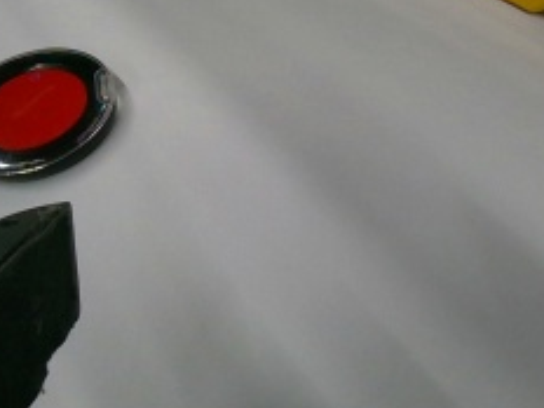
Which is farther out, pixel (317, 186) or pixel (481, 378)? Answer: That would be pixel (317, 186).
Which is farther out, pixel (165, 334) or pixel (102, 116)? Answer: That would be pixel (102, 116).
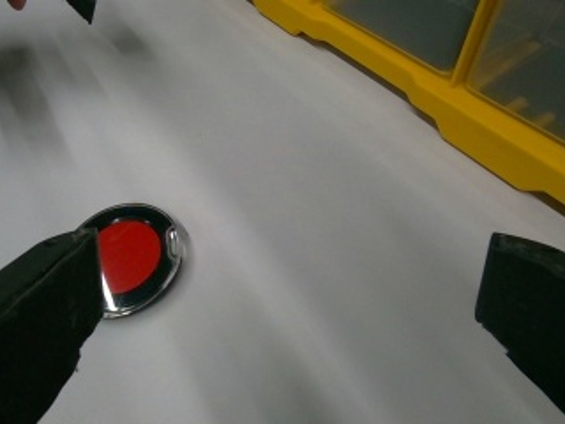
Which is farther out, pixel (392, 94) or pixel (25, 405)? Answer: That would be pixel (392, 94).
Which is farther out, pixel (94, 377) or pixel (36, 329)? Answer: That would be pixel (94, 377).
